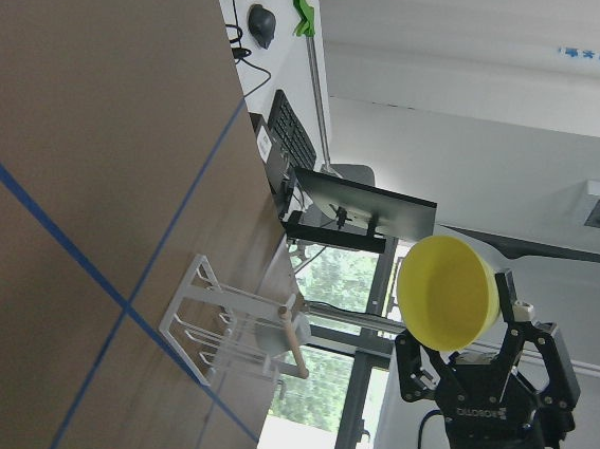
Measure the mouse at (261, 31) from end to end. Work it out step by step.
Actual size: about 9.0 cm
Edges: (261, 5), (261, 47)
Size in pixels = 47 - 5 = 42 px
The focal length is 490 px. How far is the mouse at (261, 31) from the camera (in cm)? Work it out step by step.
Depth = focal length * actual size / size in pixels = 490 * 9.0 / 42 = 105.0 cm
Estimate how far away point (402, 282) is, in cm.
43.9
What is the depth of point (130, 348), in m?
0.638
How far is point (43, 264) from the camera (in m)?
0.469
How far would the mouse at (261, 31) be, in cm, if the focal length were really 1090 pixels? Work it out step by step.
Depth = focal length * actual size / size in pixels = 1090 * 9.0 / 42 = 233.6 cm
